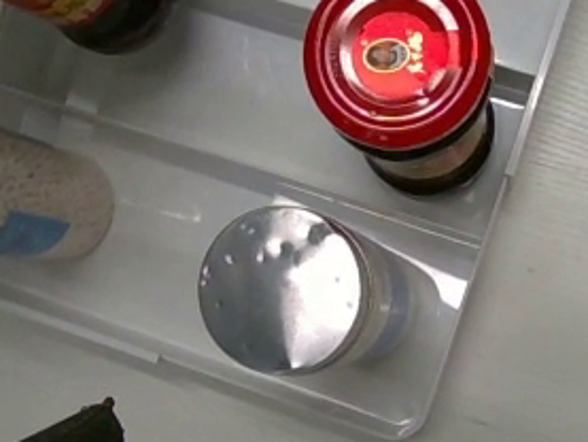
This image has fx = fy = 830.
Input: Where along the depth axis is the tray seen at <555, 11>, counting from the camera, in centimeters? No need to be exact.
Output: About 42 cm
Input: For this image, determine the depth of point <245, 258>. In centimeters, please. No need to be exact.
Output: About 29 cm
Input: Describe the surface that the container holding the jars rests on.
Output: It rests on a pale, whitish surface with a faint wood-like grain.
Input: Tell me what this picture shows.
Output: A clear plastic tray with dividers holds several jars and containers, including one with a shiny red lid and one with a silver top, seen from above.
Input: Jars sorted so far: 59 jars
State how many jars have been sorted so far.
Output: So far, 59 jars have been sorted.
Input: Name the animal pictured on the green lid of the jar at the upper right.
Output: The lid is red and shows a person's portrait.
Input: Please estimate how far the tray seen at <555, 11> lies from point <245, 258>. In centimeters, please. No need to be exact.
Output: About 23 cm
